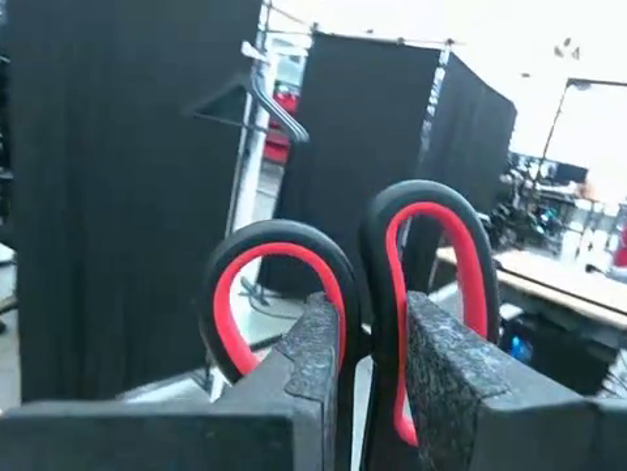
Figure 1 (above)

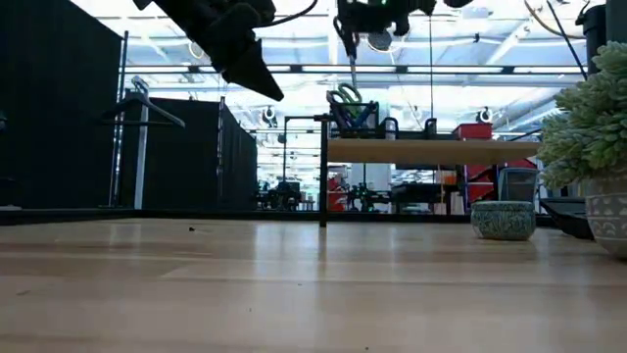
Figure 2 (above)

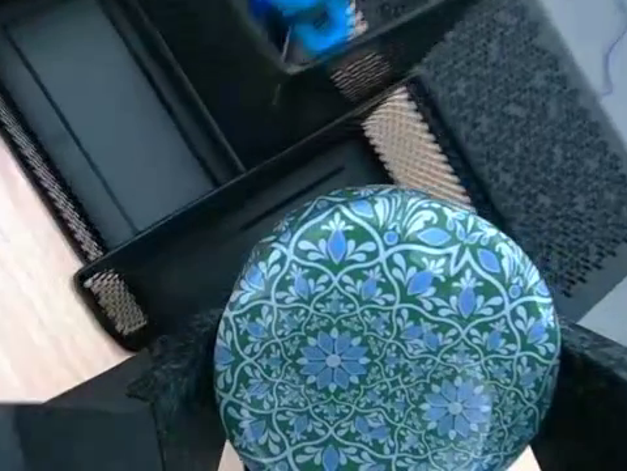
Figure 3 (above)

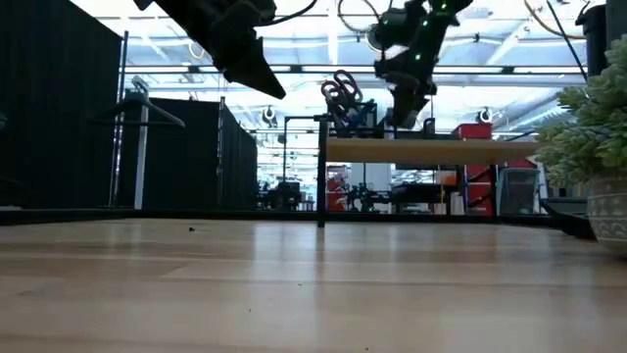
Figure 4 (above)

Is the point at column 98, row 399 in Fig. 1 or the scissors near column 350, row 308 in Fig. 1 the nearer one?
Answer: Going with the scissors near column 350, row 308 in Fig. 1.
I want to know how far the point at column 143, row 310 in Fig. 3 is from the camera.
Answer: It's about 0.15 m away.
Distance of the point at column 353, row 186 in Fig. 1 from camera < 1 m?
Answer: no
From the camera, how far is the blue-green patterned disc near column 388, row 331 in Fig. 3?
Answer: It's about 0.07 m away.
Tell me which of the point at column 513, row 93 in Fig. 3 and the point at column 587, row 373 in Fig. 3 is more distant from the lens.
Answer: The point at column 513, row 93 in Fig. 3 is deeper.
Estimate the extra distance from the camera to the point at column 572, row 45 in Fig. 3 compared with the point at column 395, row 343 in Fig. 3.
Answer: Something like 1.17 m.
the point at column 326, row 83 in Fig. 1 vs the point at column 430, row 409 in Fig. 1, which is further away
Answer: The point at column 326, row 83 in Fig. 1 is further away.
